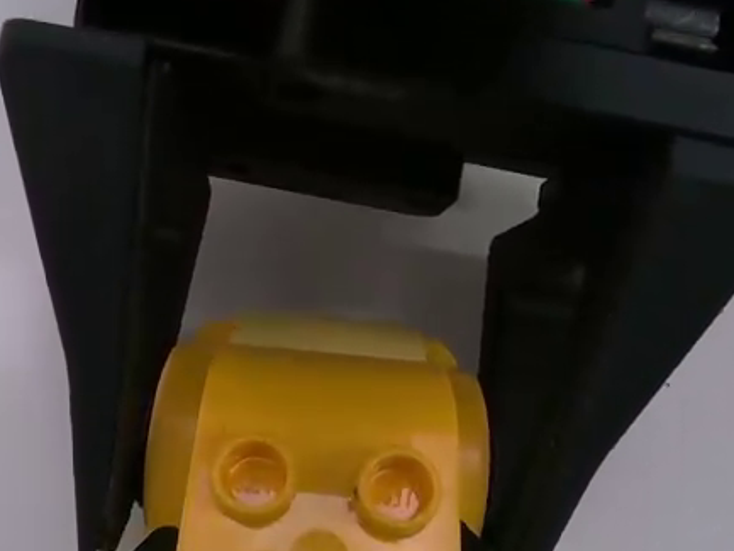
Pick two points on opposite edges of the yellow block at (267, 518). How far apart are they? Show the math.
True size: about 4.4 cm
Edge pixels: (148, 518), (482, 518)
Size in the image = 482 - 148 = 334 px
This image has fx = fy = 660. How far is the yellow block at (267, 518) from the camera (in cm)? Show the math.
Depth = focal length * true size / size in the image = 660 * 4.4 / 334 = 8.7 cm
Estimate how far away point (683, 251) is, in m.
0.08
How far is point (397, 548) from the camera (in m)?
0.08
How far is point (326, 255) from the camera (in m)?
0.16
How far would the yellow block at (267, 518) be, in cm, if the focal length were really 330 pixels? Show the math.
Depth = focal length * true size / size in the image = 330 * 4.4 / 334 = 4.3 cm
